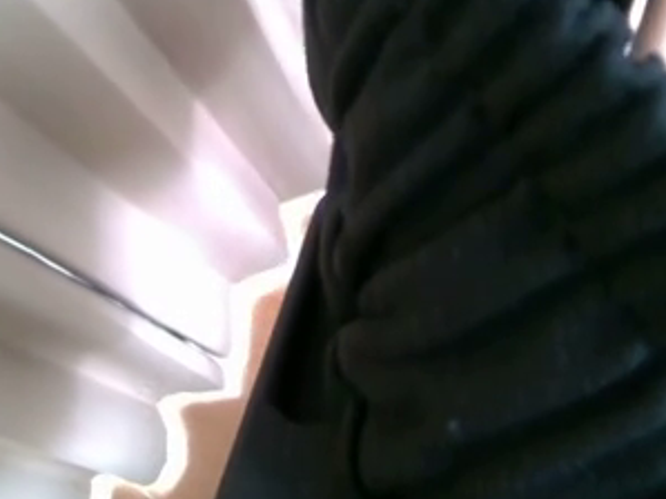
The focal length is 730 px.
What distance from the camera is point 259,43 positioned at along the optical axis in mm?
1095

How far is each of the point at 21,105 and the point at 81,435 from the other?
0.561 metres

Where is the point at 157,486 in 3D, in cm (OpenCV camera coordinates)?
(-33.0, 44.4, 137.9)

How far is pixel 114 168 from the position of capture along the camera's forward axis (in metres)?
1.005

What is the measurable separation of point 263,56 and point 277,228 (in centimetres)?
37.9

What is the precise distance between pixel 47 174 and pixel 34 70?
0.454ft

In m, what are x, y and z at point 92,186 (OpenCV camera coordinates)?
(-0.323, -0.086, 0.983)

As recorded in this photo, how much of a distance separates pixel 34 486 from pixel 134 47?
728mm

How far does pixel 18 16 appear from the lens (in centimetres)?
74.5

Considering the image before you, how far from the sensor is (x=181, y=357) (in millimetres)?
1245

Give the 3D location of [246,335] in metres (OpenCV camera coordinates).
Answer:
(-0.170, 0.167, 1.437)

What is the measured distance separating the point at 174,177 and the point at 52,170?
0.670 feet

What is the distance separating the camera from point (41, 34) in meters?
0.776

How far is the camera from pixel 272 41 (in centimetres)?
111.1

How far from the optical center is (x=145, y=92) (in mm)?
948

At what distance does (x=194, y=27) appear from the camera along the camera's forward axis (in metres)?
1.001

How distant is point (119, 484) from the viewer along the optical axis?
1.384 m
